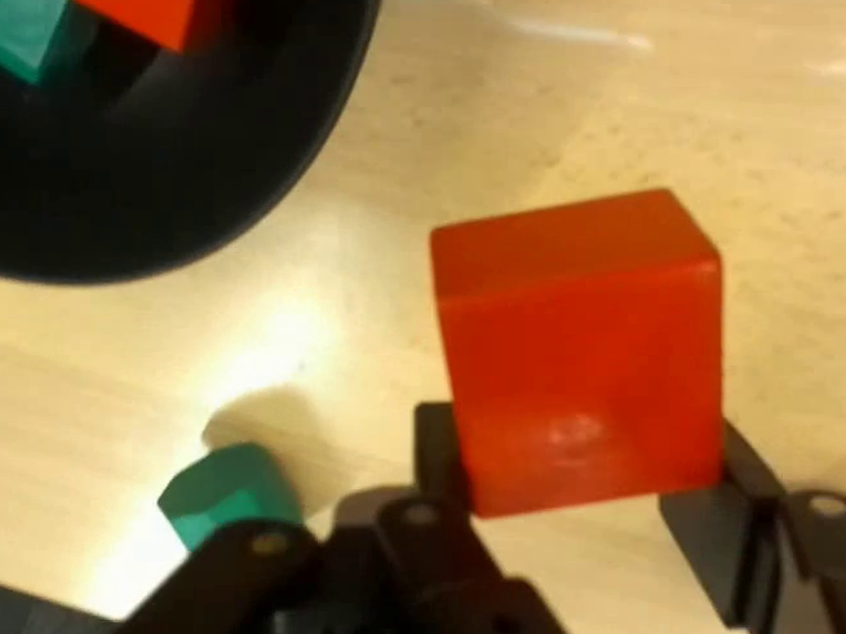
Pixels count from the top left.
breadth of the red cuboid block at (583, 363): 4 centimetres
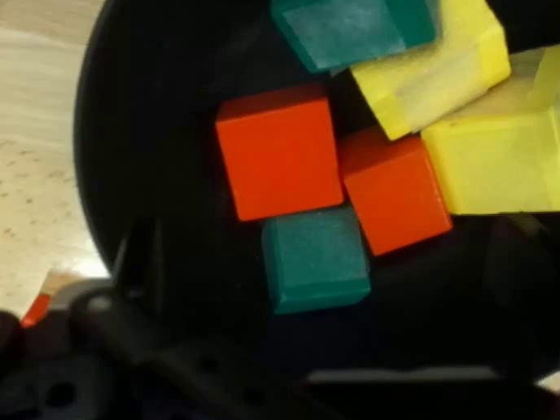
breadth of the green cube at (320, 260): 4 centimetres
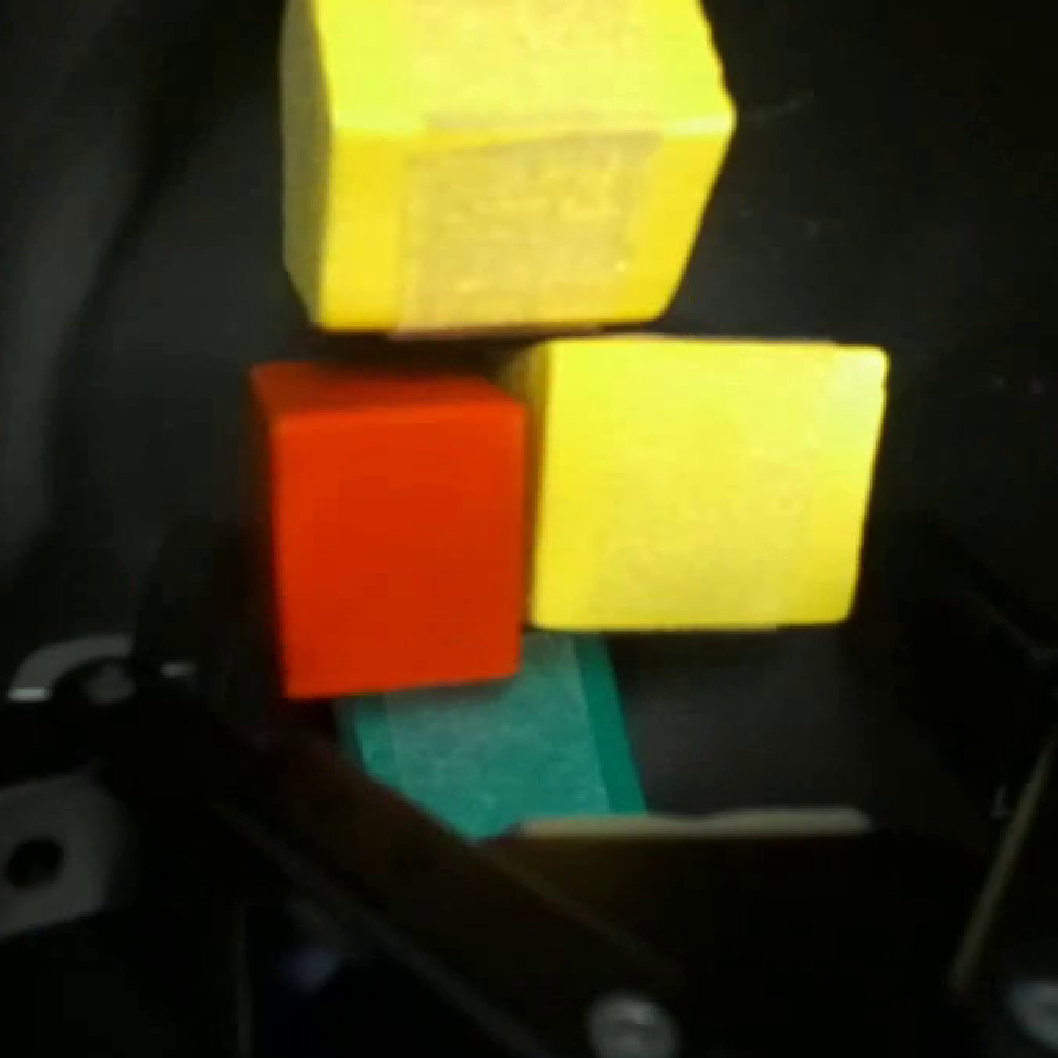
breadth of the yellow block at (705, 485): 4 centimetres
